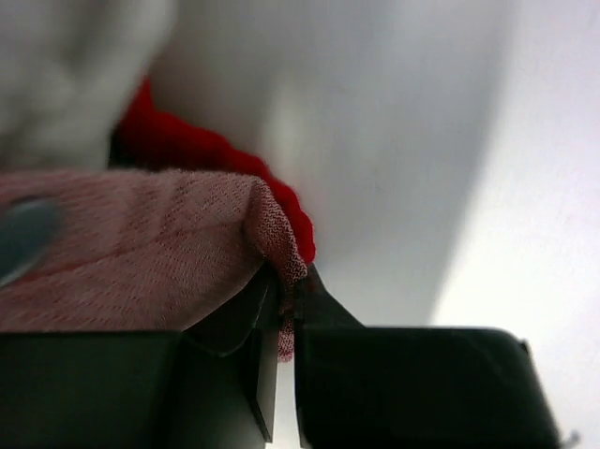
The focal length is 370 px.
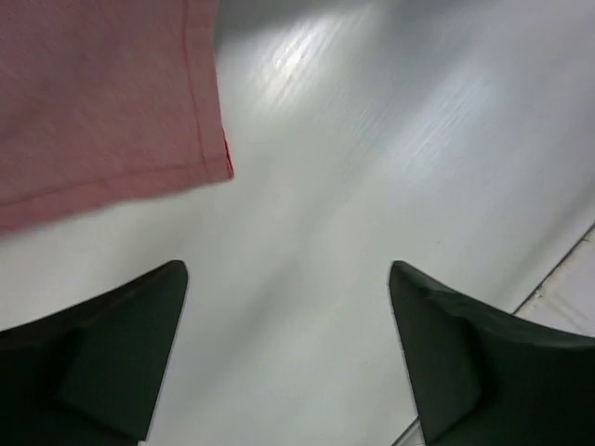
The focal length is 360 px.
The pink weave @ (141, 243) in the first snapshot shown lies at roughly 12.8cm from the camera.
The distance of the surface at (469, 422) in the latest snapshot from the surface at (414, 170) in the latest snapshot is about 23.6cm.
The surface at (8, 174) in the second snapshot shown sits 24.3cm from the camera.
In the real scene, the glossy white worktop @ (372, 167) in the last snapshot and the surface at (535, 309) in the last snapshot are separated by 21.5cm, point to point.
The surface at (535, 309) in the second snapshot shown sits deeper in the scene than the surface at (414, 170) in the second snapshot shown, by 4.9cm.
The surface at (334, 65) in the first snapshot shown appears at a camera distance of 10.9cm.
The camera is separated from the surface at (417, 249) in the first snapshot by 13.7cm.
